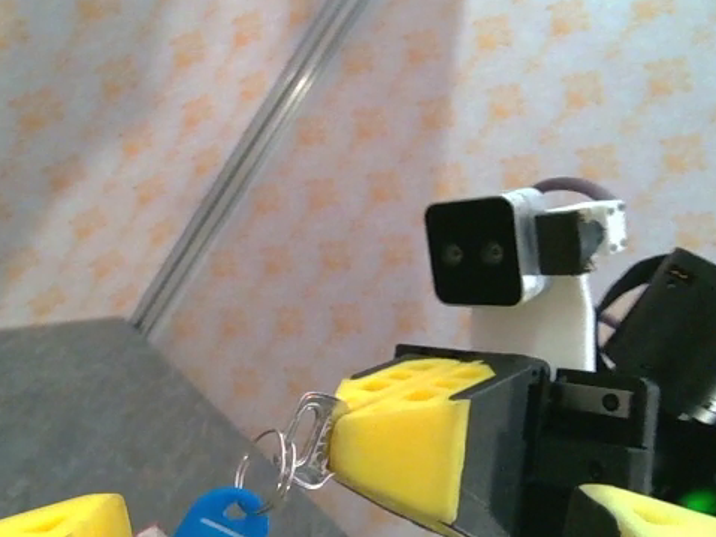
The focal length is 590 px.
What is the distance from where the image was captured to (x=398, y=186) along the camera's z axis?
2.752ft

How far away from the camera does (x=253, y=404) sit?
914 millimetres

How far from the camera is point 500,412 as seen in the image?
0.175 meters

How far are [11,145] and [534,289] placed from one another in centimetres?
56.6

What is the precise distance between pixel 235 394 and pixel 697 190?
0.702m

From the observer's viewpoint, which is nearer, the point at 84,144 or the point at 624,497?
the point at 624,497

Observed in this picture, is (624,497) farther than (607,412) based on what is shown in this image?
No

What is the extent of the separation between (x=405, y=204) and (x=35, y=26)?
0.488m

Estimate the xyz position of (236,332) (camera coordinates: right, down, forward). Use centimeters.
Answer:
(-19.2, 10.3, 92.3)

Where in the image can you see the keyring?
(271, 462)

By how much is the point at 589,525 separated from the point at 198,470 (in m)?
0.711

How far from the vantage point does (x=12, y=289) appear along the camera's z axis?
70.3 cm

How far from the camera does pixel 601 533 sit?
0.079m

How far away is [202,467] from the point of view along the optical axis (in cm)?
73.1

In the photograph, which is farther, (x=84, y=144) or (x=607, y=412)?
(x=84, y=144)

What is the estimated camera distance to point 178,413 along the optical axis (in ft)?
2.611

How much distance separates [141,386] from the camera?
2.601 feet

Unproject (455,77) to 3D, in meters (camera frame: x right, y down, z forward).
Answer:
(0.131, -0.258, 0.813)
